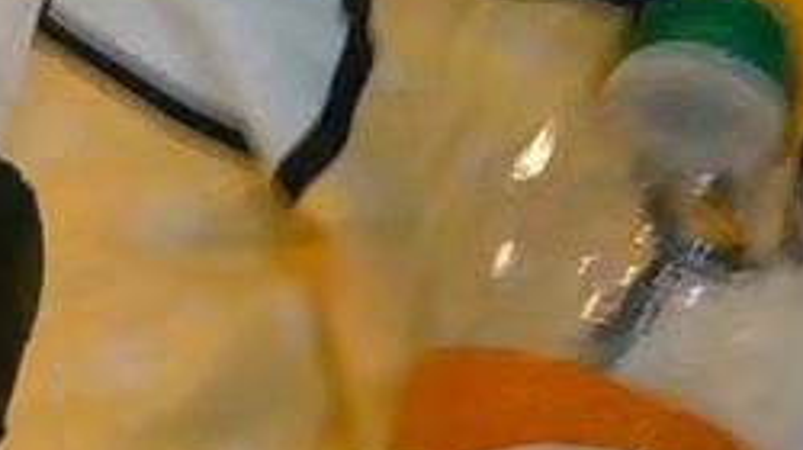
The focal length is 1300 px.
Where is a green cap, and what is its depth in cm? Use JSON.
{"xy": [727, 17], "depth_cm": 22.2}
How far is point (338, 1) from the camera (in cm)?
22.2
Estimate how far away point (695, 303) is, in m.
0.200
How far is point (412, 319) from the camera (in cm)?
20.1
